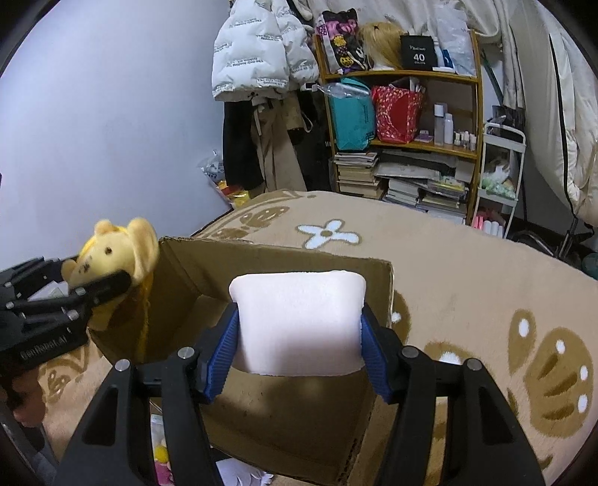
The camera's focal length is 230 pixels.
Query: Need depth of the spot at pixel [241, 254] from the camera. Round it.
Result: Around 20 cm.
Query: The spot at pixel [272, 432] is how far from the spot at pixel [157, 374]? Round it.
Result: Around 16 cm.
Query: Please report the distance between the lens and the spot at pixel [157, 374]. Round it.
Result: Around 6 cm.
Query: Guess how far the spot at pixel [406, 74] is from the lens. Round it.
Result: Around 65 cm.
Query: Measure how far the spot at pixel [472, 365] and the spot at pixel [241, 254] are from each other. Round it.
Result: Around 19 cm.
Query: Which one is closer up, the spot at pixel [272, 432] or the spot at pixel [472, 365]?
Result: The spot at pixel [472, 365].
